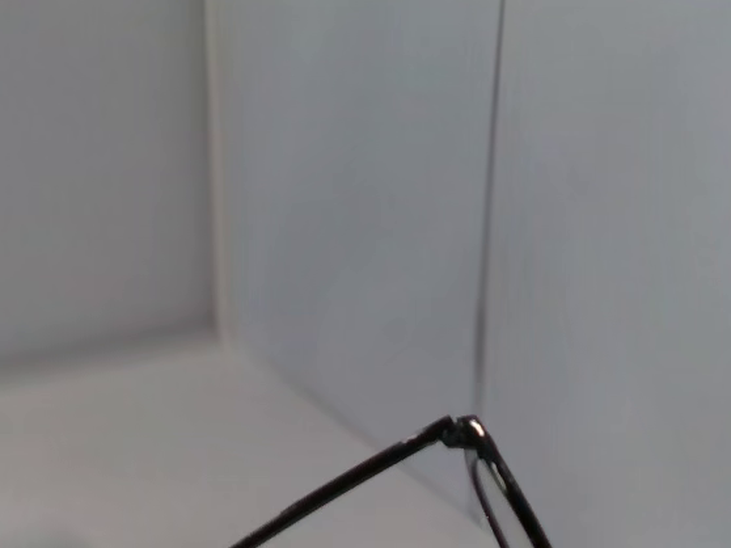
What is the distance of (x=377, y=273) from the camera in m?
0.604

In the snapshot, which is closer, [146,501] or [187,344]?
[146,501]

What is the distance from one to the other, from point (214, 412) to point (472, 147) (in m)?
0.337

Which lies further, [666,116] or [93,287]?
[93,287]

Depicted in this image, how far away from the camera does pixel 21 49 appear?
0.694m

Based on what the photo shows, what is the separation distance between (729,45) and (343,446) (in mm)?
415

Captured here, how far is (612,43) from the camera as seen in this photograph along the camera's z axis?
391 mm

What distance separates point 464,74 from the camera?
18.76 inches

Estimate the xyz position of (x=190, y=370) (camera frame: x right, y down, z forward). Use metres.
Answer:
(-0.163, 0.090, 0.745)

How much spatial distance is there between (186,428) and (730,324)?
0.436 m

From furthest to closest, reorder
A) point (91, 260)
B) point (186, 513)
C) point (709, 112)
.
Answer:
point (91, 260) > point (186, 513) > point (709, 112)

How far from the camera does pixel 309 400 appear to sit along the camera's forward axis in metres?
0.707

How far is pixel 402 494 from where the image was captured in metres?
0.573

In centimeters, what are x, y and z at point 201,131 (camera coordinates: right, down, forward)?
(-16.7, -14.5, 81.7)

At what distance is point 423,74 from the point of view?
50.8cm

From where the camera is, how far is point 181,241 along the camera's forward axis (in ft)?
2.752

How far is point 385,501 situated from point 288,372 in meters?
0.210
